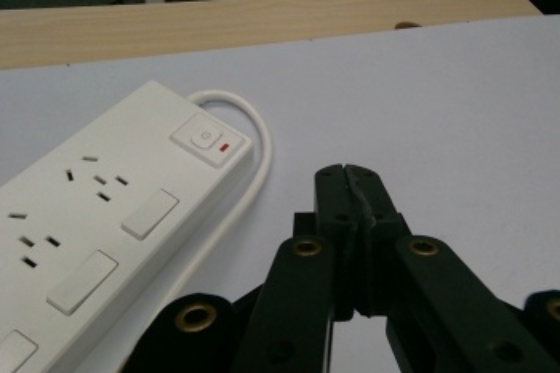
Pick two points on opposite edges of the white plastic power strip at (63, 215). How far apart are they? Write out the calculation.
Physical size ≈ 9.0 cm
Opposite edges: (18, 175), (144, 286)
Size in the image = √((144 − 18)² + (286 − 175)²) = 168 px
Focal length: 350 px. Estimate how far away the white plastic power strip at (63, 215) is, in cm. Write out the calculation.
Distance from the camera = focal length × physical size / size in the image = 350 × 9.0 / 168 = 18.8 cm
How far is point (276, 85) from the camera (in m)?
0.288
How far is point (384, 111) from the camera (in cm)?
29.9
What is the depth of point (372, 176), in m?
0.110
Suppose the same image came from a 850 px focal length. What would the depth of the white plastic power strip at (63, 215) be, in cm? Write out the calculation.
Distance from the camera = focal length × physical size / size in the image = 850 × 9.0 / 168 = 45.5 cm
